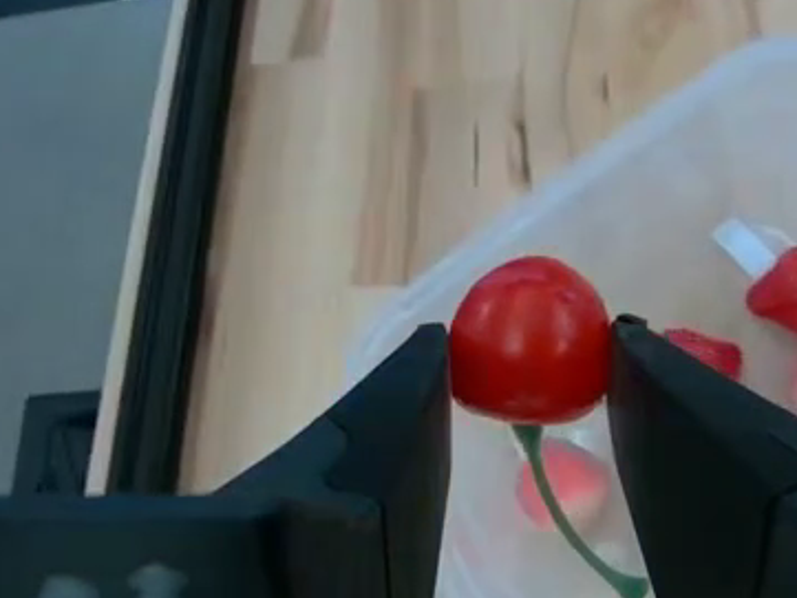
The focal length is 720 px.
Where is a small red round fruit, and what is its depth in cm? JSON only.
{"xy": [528, 336], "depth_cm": 10.0}
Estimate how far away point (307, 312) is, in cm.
30.4
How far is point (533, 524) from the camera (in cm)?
25.4
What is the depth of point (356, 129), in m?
0.33
